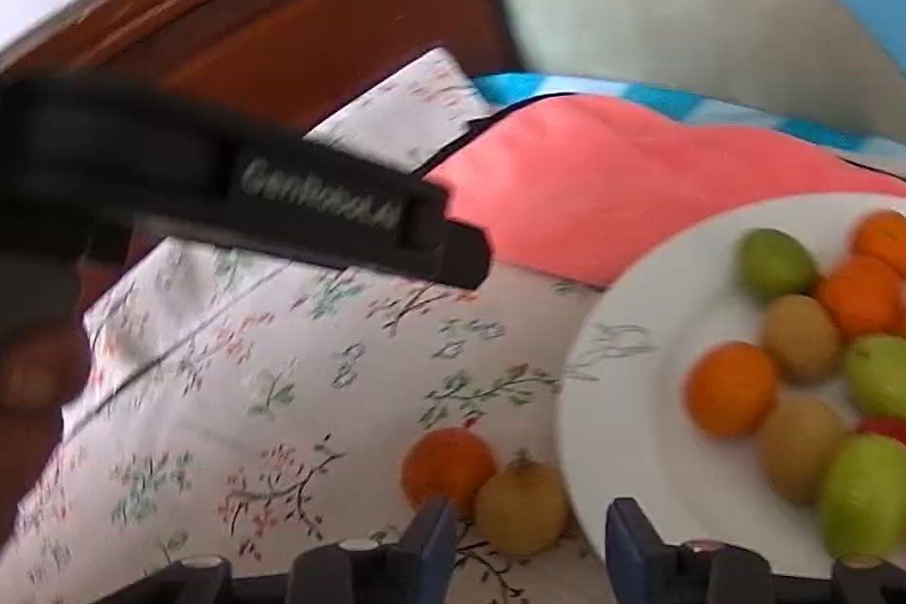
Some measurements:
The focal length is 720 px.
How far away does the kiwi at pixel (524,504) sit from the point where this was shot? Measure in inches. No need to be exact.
8in
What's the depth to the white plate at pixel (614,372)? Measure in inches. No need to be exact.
10in
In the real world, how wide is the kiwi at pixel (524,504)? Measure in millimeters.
29mm
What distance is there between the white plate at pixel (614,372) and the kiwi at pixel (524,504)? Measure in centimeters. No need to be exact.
6cm
